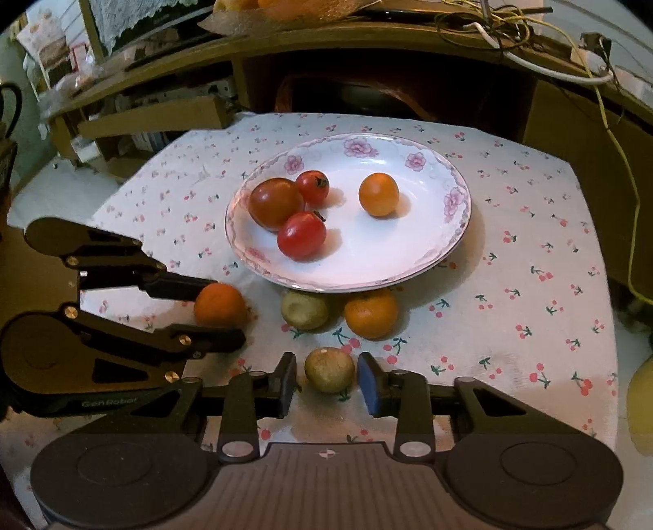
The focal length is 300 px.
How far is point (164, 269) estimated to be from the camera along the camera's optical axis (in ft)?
0.56

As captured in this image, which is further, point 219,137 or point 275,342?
point 219,137

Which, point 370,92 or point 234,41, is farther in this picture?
point 370,92

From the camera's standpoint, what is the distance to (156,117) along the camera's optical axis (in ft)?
1.41

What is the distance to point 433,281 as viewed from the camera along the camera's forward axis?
194mm

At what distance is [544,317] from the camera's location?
163 millimetres

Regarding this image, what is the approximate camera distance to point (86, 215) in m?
0.82

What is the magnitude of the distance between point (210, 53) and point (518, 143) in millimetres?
421

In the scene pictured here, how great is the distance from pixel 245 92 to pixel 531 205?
41.2 cm

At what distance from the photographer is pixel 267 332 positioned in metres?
0.19

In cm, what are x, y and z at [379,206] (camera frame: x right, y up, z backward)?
(3.7, 5.9, -21.5)

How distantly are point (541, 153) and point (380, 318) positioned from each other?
0.30 m

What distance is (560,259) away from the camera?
0.19 meters

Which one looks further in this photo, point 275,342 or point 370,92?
point 370,92

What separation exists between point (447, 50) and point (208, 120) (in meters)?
0.35

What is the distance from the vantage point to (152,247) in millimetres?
255

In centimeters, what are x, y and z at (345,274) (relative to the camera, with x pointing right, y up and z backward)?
(1.1, 0.8, -19.9)

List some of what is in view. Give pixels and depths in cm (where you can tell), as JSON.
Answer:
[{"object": "brownish fruit", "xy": [328, 369], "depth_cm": 14.5}, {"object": "white flowered plate", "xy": [408, 261]}, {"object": "greenish fruit", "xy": [304, 309], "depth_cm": 17.1}]
